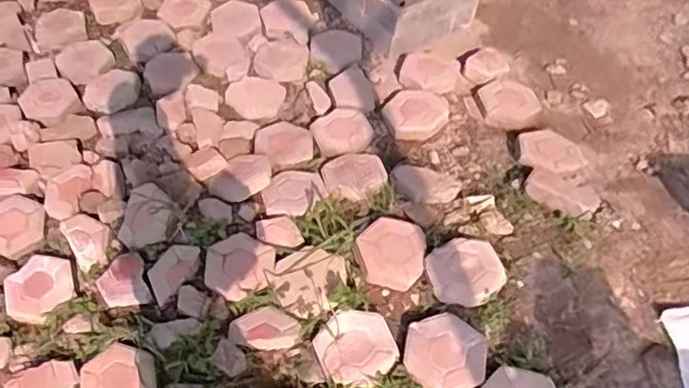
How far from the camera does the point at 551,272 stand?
1685mm

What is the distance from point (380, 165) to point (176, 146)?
0.66 meters

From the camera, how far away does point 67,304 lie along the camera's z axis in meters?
1.54

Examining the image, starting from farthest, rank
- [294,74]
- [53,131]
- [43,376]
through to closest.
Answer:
[294,74] > [53,131] > [43,376]

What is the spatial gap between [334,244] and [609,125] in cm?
109.6

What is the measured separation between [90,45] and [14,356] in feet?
3.91

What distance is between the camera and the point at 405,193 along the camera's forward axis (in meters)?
1.83

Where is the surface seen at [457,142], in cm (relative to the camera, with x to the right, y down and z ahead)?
(36.2, -16.6, 202.1)

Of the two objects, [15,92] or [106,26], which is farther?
[106,26]

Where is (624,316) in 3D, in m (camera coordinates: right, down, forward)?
(0.722, 0.325, 1.633)

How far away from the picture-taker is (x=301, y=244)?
1692 mm

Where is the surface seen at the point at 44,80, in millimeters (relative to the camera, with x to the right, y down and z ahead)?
(-1067, -408, 2000)

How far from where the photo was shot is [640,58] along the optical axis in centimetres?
237.6

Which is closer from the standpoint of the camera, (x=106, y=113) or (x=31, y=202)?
(x=31, y=202)

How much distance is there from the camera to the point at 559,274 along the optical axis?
5.532 feet

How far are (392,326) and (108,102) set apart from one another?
4.108 ft

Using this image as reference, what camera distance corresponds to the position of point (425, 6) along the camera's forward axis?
2.22m

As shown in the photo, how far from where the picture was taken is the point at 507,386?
57.65 inches

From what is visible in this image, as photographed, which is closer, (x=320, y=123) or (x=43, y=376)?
(x=43, y=376)

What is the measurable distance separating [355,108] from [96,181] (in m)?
0.90

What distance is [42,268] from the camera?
5.220ft

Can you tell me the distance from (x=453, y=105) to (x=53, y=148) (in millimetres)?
1362

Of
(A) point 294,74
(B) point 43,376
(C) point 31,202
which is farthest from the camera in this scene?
(A) point 294,74
